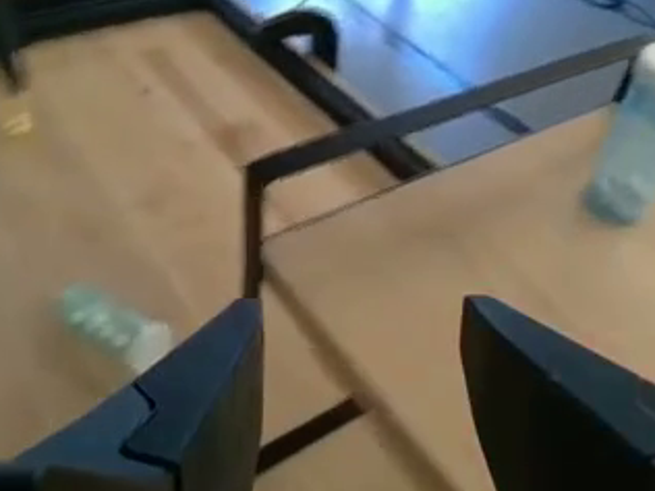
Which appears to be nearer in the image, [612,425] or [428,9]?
[612,425]

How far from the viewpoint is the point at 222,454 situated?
0.075 meters

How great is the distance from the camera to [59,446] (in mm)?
61

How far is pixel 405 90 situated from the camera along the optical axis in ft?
7.259

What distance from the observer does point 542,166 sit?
0.890 feet

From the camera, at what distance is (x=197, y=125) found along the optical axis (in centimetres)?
51.3

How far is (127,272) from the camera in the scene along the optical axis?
1.313 ft

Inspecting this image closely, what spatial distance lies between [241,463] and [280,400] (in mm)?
269

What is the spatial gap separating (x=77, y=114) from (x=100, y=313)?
0.685ft

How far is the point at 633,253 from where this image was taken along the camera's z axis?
0.239 meters

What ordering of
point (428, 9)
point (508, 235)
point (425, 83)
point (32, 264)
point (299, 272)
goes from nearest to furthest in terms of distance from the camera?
point (299, 272) < point (508, 235) < point (32, 264) < point (425, 83) < point (428, 9)

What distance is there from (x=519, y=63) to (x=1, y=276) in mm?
2331

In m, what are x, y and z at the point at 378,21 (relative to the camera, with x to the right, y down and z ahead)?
(0.193, -0.863, 2.543)

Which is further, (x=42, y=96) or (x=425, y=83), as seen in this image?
(x=425, y=83)

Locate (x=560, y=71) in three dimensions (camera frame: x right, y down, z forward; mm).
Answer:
(92, -69, 263)

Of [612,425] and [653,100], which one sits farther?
[653,100]

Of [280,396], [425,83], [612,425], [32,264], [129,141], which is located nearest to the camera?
[612,425]

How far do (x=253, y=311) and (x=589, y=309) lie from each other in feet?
0.500

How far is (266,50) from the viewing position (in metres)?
0.590

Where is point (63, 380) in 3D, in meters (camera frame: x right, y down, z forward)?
(-0.136, 0.069, 0.343)

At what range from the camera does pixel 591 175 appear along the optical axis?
0.891 feet

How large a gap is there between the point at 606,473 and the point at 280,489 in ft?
0.884

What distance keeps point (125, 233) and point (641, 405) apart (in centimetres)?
38.8
